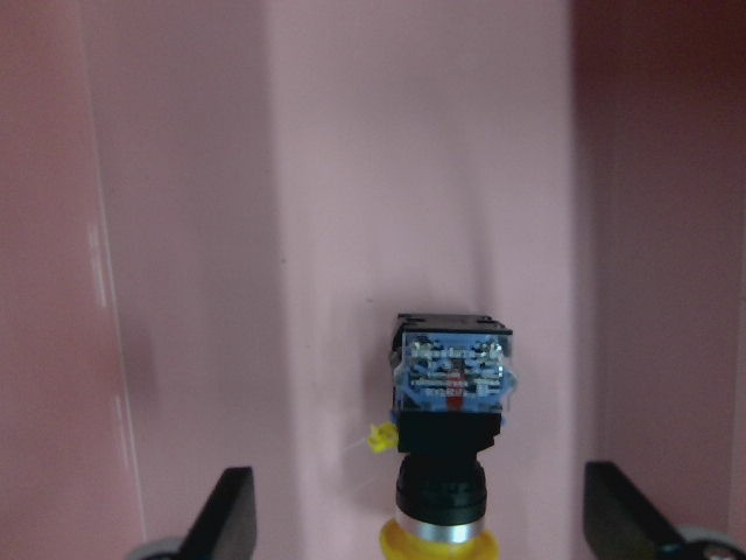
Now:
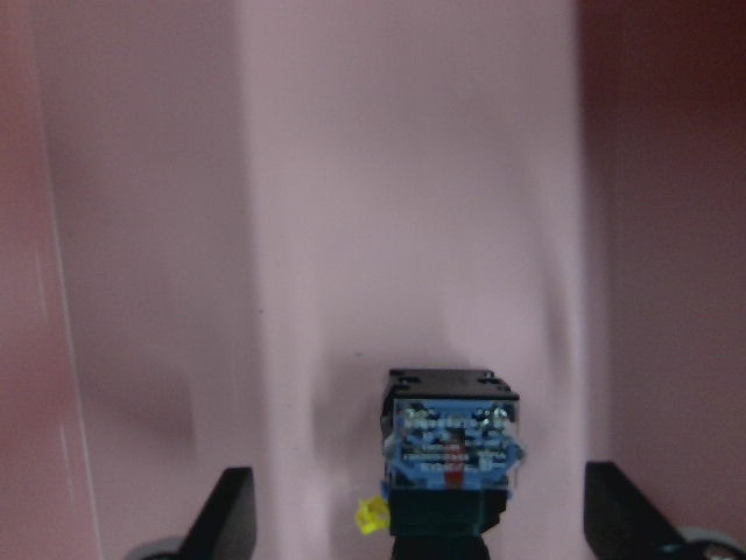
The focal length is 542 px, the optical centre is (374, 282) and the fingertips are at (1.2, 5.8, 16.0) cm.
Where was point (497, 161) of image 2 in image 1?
[496, 126]
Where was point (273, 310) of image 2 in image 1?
[294, 260]
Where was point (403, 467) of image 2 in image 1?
[410, 392]
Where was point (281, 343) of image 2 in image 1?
[301, 290]
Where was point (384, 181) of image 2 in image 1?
[395, 144]
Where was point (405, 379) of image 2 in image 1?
[412, 319]
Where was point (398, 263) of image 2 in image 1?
[406, 219]
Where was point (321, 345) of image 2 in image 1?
[336, 292]
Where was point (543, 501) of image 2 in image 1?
[534, 433]
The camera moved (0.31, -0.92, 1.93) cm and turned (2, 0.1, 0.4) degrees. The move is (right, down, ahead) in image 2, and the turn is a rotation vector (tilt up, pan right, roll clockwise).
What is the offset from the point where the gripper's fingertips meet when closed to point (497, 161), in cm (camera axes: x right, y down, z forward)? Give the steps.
In image 1: (496, 126)
Lens distortion: small
Corrected for the turn = (496, 126) rotated by (-2, -0.1, -0.4) degrees = (493, 146)
Parallax in y = 146 - 161 = -15 px
Pixels from centre = 146 - 282 = -136 px
Depth = (focal length * move down - pixels from centre * move ahead) / parallax = (542 * (-0.92) - (-136) * 1.93) / (-15) = (-498.64 - (-262.48)) / (-15) = -236.16 / (-15) = 15.7 cm
Right of the camera = (x - centre x) * depth / focal length = (497 - 374) * 15.7 / 542 = 3.6 cm
Down from the camera = (y - centre y) * depth / focal length = (161 - 282) * 15.7 / 542 = -3.5 cm
From the fingertips = (right, down, depth) - fingertips = (3.6, -3.5, 15.7) - (1.2, 5.8, 16.0) = (2.4, -9.3, -0.3) cm
Is that point where the fingertips would close? no
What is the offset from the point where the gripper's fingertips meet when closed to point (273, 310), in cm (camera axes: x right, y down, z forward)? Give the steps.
In image 1: (294, 260)
Lens distortion: small
Corrected for the turn = (294, 260) rotated by (-2, -0.1, -0.4) degrees = (293, 279)
Parallax in y = 279 - 310 = -31 px
Pixels from centre = 279 - 282 = -3 px
Depth = (focal length * move down - pixels from centre * move ahead) / parallax = (542 * (-0.92) - (-3) * 1.93) / (-31) = (-498.64 - (-5.79)) / (-31) = -492.85 / (-31) = 15.9 cm
Right of the camera = (x - centre x) * depth / focal length = (273 - 374) * 15.9 / 542 = -3.0 cm
Down from the camera = (y - centre y) * depth / focal length = (310 - 282) * 15.9 / 542 = 0.8 cm
From the fingertips = (right, down, depth) - fingertips = (-3.0, 0.8, 15.9) - (1.2, 5.8, 16.0) = (-4.2, -5.0, -0.1) cm
Is that point where the fingertips would close? no
